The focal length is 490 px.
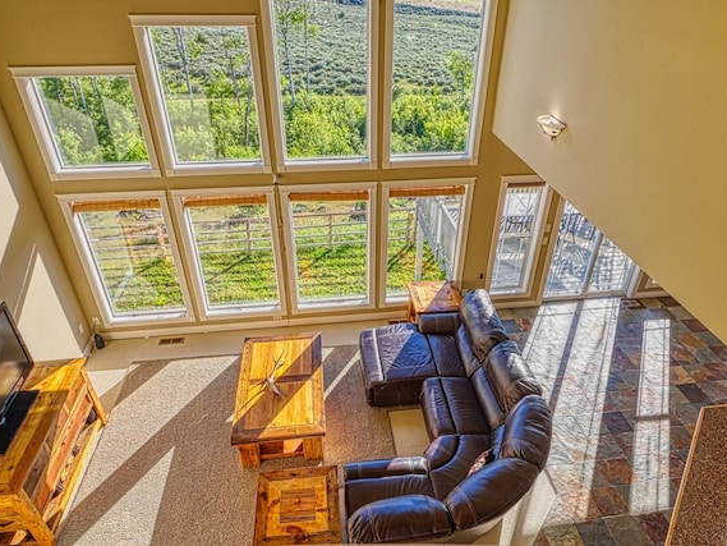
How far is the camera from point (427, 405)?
4.78 meters

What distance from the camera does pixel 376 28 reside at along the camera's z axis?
480 centimetres

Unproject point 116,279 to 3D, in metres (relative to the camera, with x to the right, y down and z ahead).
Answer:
(-3.03, 0.08, 6.05)

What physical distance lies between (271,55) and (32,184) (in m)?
2.86

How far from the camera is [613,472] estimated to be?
4.64 m

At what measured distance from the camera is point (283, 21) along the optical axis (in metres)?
4.77

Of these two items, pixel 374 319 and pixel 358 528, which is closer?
pixel 358 528

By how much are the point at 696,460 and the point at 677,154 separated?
2.12m

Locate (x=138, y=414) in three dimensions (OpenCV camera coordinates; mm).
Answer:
(-2414, 1524, 5284)

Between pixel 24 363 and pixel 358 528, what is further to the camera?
pixel 24 363

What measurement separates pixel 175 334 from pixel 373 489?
11.8 ft

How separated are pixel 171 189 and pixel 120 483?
3.01m

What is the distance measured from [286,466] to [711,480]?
3.43 m

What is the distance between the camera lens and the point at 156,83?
488cm

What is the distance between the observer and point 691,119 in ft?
8.33

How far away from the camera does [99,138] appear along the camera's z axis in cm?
515

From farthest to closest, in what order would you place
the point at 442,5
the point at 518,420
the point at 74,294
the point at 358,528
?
1. the point at 74,294
2. the point at 442,5
3. the point at 518,420
4. the point at 358,528

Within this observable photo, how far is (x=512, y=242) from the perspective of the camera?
21.2ft

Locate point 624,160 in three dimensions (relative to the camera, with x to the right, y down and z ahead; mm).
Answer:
(1669, -719, 3084)

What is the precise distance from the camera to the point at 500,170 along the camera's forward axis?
5762 millimetres

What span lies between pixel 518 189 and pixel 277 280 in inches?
126

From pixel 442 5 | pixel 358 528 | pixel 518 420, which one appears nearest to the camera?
pixel 358 528

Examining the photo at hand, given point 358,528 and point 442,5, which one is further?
point 442,5
